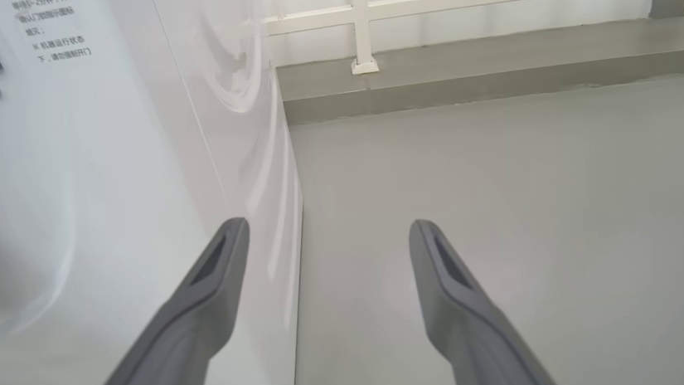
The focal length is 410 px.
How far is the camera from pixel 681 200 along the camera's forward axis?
723mm

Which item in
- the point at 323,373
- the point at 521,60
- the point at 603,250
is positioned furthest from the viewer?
the point at 521,60

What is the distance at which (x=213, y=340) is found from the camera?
0.270 ft

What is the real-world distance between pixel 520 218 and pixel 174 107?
0.652m

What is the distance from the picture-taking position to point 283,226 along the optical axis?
1.883 ft

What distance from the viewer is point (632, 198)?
2.428 feet

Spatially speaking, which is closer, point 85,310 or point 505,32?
point 85,310

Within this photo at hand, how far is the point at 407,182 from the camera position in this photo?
2.826ft

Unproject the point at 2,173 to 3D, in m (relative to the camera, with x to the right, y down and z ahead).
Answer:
(-0.234, -0.013, 0.263)

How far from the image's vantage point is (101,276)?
0.298 m

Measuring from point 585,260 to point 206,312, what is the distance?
70.2cm

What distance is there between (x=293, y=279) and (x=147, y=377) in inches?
21.98

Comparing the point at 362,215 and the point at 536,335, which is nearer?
the point at 536,335

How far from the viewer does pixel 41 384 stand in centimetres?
38.9

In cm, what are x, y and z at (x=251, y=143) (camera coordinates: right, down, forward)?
(-10.1, -5.5, 44.7)

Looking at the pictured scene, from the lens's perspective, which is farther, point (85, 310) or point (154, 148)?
point (85, 310)

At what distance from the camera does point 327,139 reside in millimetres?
1040

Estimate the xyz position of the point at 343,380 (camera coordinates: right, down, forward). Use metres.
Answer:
(0.001, 0.246, 0.528)

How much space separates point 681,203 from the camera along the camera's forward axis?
71.7cm

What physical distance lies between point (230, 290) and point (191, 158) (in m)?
0.201

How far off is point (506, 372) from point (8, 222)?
0.356m

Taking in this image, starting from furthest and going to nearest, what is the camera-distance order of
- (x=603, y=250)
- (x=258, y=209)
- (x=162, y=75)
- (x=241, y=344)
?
(x=603, y=250), (x=258, y=209), (x=241, y=344), (x=162, y=75)

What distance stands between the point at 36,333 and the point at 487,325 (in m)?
0.406
